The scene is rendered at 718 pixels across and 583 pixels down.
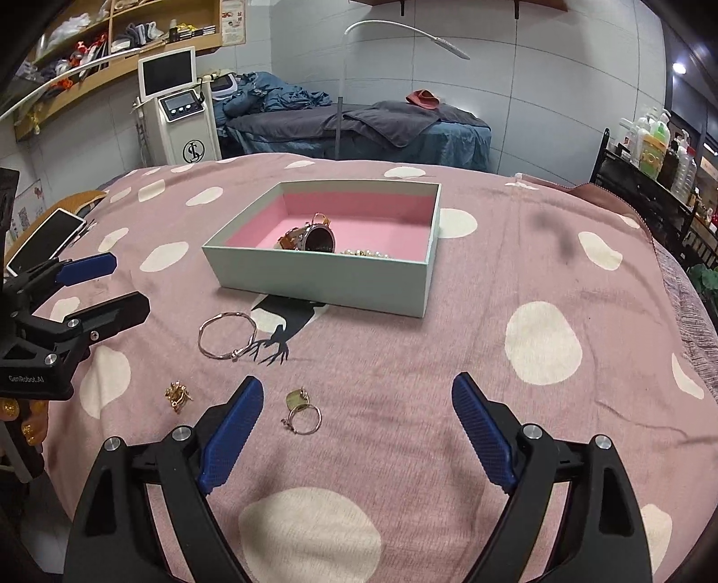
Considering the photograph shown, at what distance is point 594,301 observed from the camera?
180 millimetres

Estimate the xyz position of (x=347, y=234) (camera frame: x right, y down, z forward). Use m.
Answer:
(-0.013, -0.073, 0.294)

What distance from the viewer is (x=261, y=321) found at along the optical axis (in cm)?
21.2

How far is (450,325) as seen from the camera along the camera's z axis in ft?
0.618

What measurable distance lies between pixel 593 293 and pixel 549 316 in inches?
2.86

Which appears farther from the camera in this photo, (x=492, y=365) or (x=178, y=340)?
(x=178, y=340)

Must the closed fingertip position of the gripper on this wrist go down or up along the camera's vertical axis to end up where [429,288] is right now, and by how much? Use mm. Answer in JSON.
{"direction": "up", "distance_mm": 47}

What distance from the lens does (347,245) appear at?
0.912 ft

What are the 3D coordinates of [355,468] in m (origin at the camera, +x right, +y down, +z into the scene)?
(-0.002, 0.085, 0.122)

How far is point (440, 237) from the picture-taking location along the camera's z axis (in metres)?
0.275

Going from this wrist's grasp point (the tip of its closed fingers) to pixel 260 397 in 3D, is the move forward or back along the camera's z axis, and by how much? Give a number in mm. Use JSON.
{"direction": "back", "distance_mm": 20}

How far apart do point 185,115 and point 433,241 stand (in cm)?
152.1

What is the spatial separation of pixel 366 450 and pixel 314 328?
0.099 meters

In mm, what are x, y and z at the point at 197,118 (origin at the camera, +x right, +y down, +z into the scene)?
(-859, -977, 1031)

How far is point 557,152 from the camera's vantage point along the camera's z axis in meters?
0.858

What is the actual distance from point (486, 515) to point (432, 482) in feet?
0.112

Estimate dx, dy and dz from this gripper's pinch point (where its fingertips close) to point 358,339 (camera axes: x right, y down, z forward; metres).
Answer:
(-0.001, -0.011, 0.060)

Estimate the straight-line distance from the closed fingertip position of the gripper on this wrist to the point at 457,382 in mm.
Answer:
47

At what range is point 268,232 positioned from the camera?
0.313m

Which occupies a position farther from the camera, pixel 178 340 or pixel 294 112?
pixel 294 112

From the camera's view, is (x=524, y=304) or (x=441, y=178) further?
(x=441, y=178)

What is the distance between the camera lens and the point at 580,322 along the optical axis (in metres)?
0.168

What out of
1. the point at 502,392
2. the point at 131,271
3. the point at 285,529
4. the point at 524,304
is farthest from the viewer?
the point at 131,271

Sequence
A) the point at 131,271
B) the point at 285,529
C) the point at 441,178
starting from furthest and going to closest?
the point at 441,178, the point at 131,271, the point at 285,529

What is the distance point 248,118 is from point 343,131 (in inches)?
40.79

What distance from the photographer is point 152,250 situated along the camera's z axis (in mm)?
295

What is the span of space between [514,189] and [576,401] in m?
0.327
